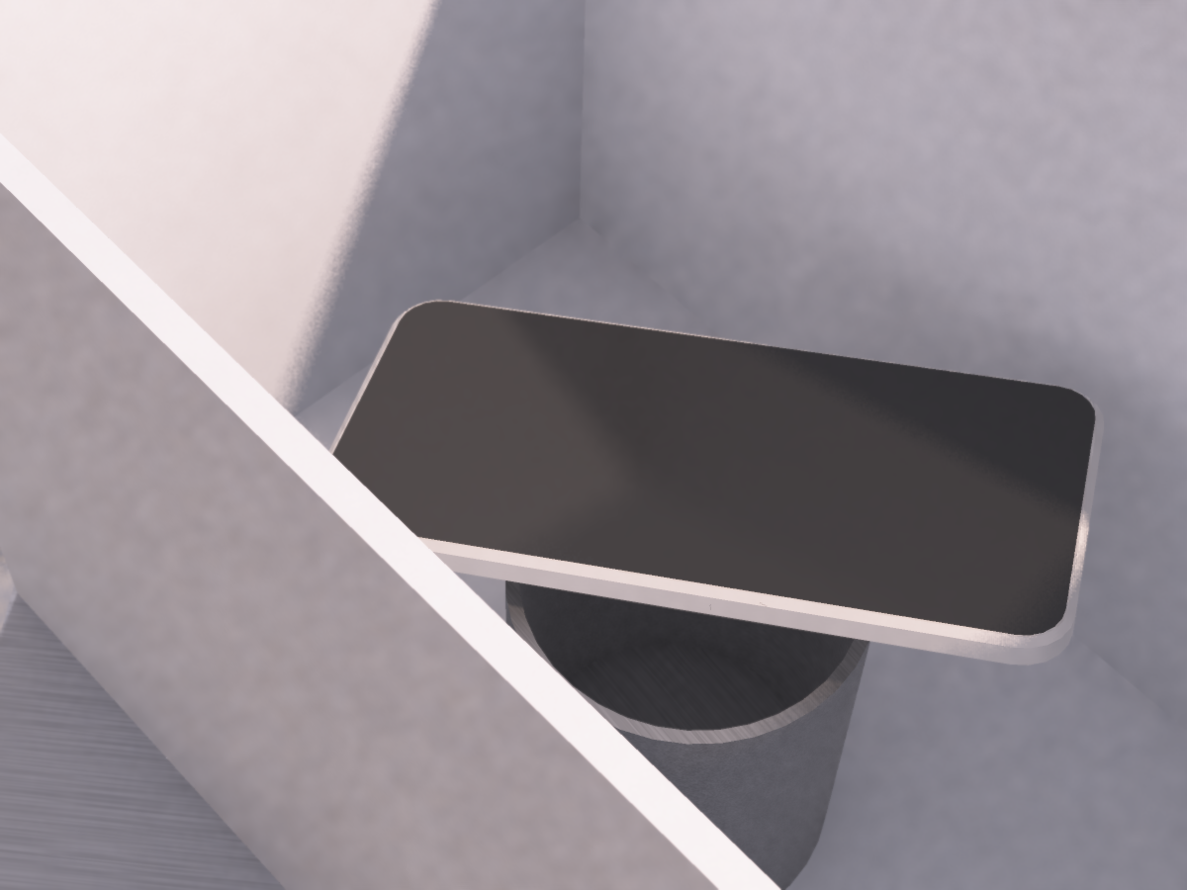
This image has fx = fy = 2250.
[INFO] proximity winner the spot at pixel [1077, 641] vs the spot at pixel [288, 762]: spot at pixel [288, 762]
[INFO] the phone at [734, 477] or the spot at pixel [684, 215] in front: phone at [734, 477]
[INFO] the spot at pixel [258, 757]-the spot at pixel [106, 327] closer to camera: spot at pixel [106, 327]
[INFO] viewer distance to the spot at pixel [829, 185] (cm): 54.9
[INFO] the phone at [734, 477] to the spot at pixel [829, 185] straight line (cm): 10.9
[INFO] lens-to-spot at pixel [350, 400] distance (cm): 61.9
